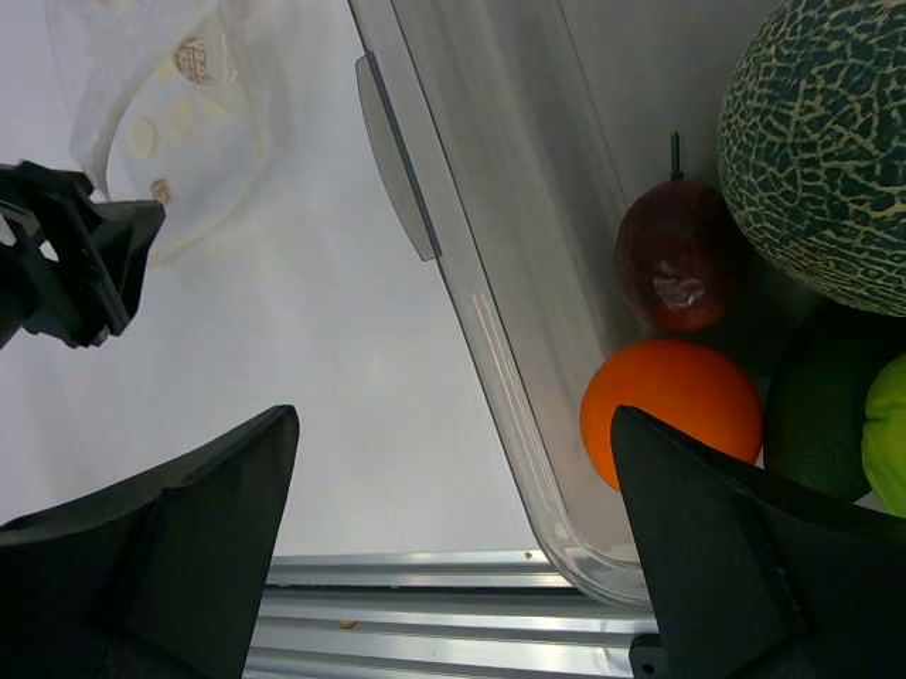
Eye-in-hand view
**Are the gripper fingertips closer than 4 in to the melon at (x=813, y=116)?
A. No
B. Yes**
A.

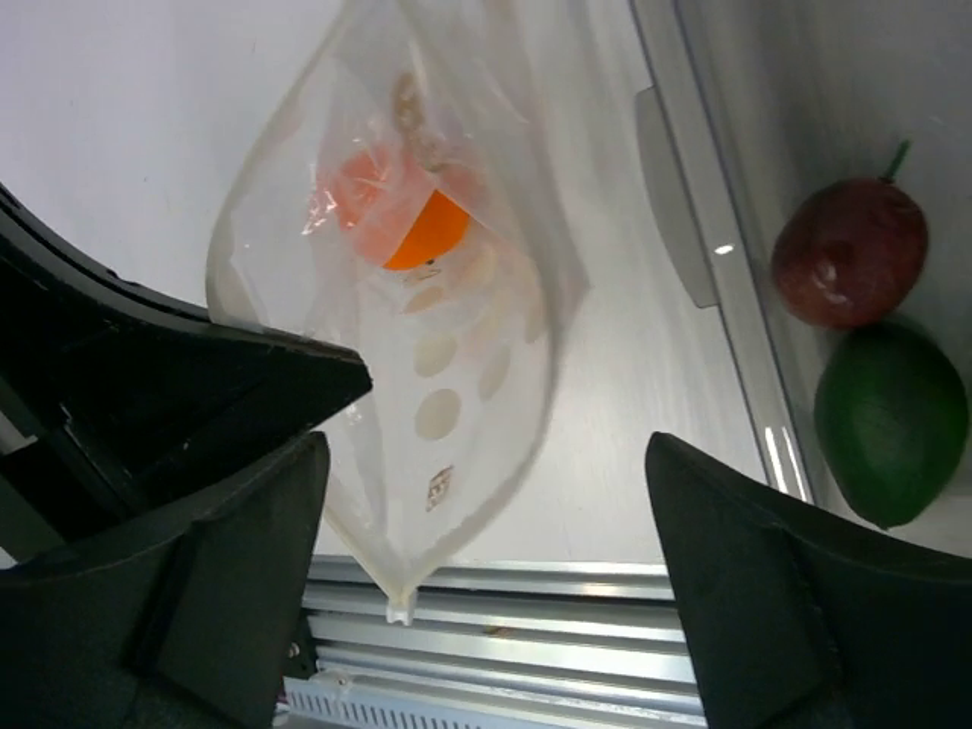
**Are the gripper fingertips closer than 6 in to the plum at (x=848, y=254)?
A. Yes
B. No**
B.

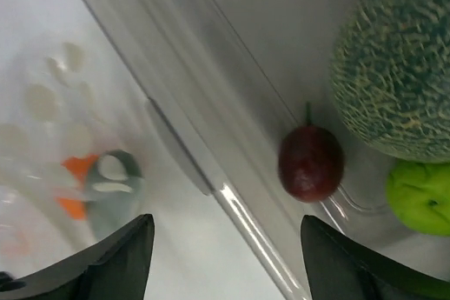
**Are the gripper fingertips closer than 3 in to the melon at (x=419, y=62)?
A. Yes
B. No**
B.

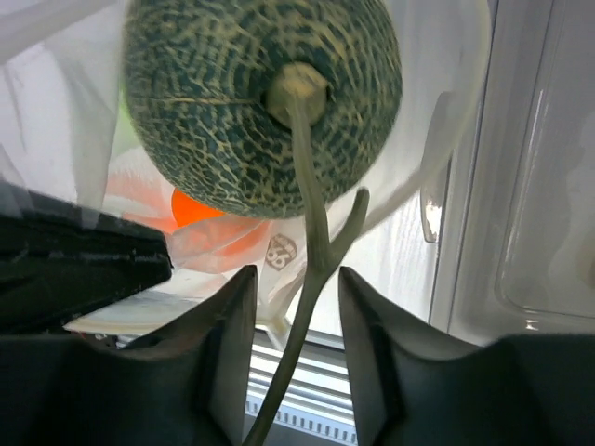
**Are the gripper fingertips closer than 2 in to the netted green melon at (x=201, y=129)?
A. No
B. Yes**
A.

